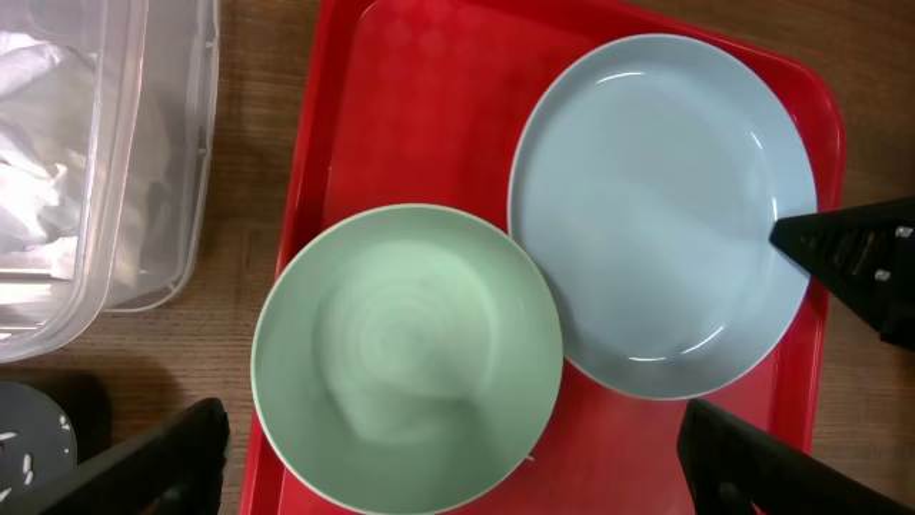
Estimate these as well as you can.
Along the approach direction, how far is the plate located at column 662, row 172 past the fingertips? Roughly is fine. 18 cm.
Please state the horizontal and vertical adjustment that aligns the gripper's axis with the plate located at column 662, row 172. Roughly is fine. Right by 11 cm, then up by 0 cm.
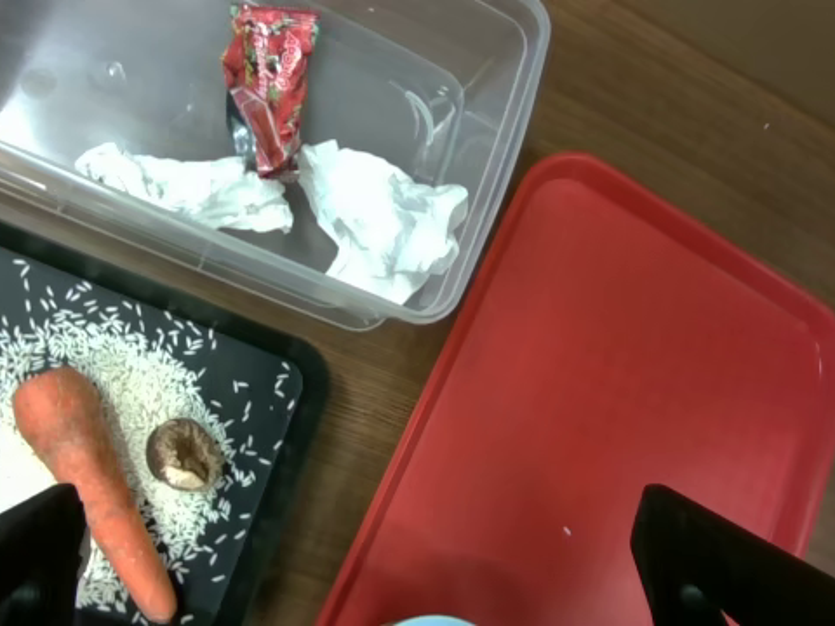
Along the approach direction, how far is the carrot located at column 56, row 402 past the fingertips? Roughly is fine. 16 cm.
